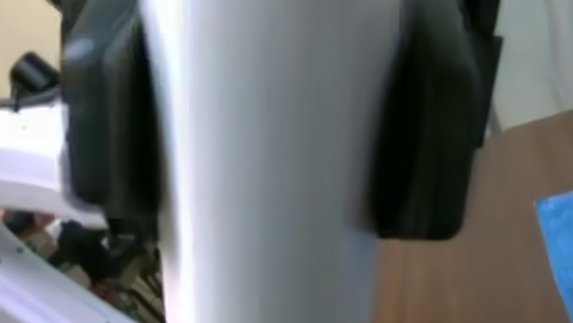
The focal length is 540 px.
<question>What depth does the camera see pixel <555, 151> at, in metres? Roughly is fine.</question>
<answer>roughly 0.72 metres</answer>
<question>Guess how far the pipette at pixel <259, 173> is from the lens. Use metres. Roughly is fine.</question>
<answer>roughly 0.05 metres</answer>
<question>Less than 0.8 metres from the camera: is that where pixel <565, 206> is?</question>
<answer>yep</answer>
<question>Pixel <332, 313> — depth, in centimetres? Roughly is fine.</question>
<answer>roughly 6 centimetres</answer>
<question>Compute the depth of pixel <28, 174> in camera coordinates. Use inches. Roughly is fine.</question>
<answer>roughly 11 inches</answer>
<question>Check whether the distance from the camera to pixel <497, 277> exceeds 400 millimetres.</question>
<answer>yep</answer>
